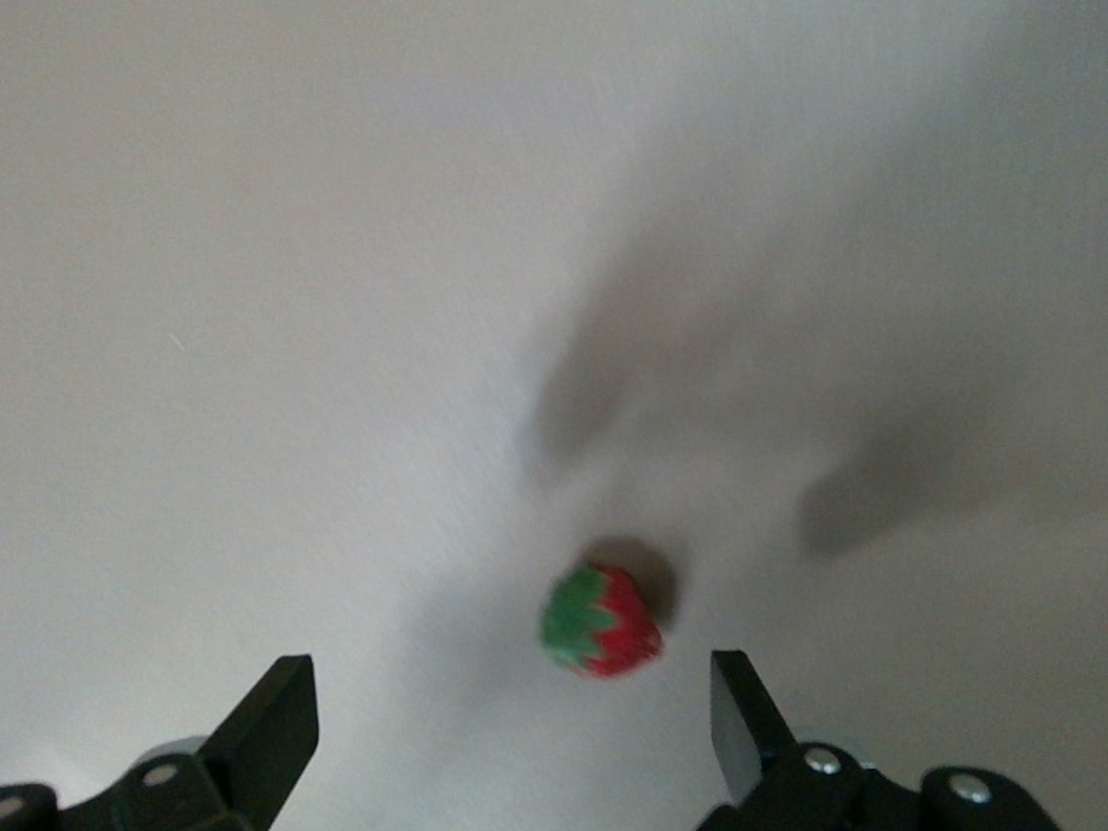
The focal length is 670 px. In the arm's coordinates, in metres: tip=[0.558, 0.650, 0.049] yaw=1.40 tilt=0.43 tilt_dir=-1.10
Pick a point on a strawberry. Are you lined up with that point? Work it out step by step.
Strawberry: pixel (601, 632)
Spot straight below the gripper: (560, 584)
Error right in the picture ≈ 0.015 m
Error up in the picture ≈ -0.006 m
Picture right, in the arm's axes = (cos(yaw), sin(yaw)) = (cos(1.40), sin(1.40)) = (0.170, 0.985)
Picture up, in the arm's axes = (-sin(yaw), cos(yaw)) = (-0.985, 0.170)
Move = error right * picture right + error up * picture up = 0.015 * (0.170, 0.985) + (-0.006) * (-0.985, 0.170) = (0.008, 0.014) m
New position = tip + move = (0.558, 0.650) + (0.008, 0.014) = (0.566, 0.664) m
Length of the move = sqrt(0.008^2 + 0.014^2) = 0.016 m
Lined up (within 0.02 m)? 0.016 < 0.02, so yes
